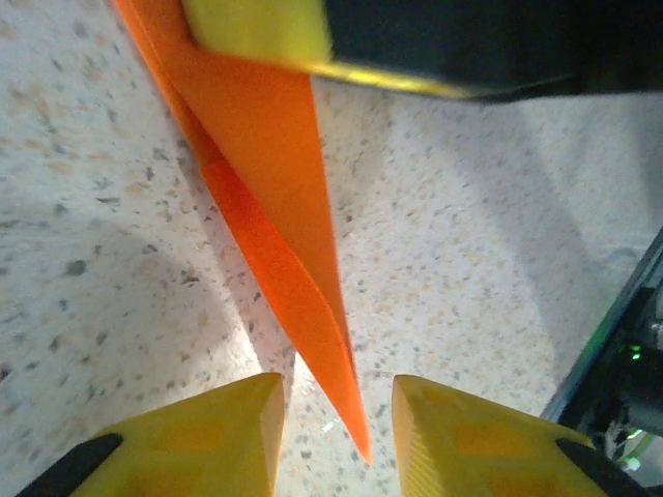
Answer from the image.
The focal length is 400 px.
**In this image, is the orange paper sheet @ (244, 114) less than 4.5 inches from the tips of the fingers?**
yes

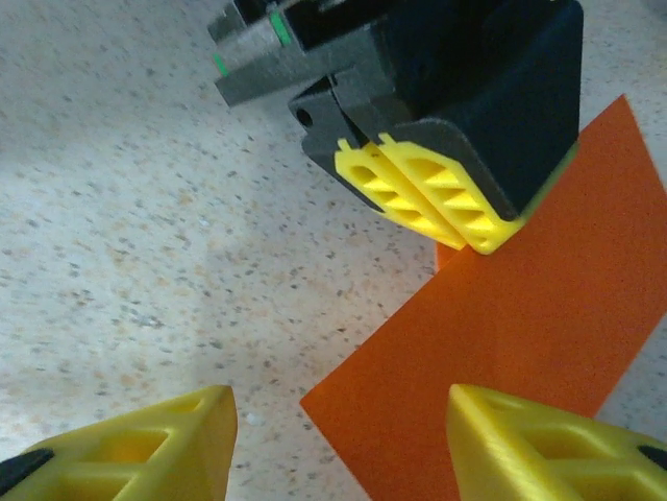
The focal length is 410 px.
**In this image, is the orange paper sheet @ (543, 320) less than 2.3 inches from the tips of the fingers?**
no

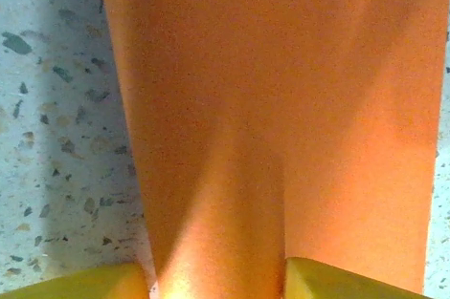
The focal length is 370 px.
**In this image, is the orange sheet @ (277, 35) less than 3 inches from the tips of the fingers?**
yes

